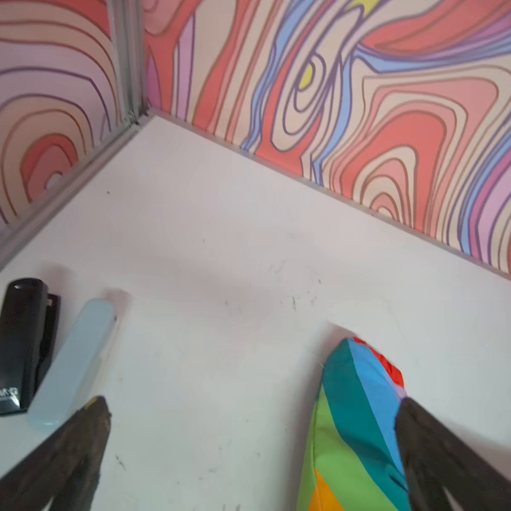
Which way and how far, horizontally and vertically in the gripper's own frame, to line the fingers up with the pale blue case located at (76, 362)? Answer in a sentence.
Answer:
The alignment correction needed for the pale blue case located at (76, 362) in the gripper's frame is 13.8 cm left and 9.2 cm down.
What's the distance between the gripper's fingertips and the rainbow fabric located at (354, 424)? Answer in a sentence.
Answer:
The distance separating the rainbow fabric from the fingertips is 21.1 cm.
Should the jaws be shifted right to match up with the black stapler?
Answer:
no
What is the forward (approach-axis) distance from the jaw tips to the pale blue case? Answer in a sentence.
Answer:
Measured along the approach axis, the fingertips are short of the pale blue case by 10.6 cm.
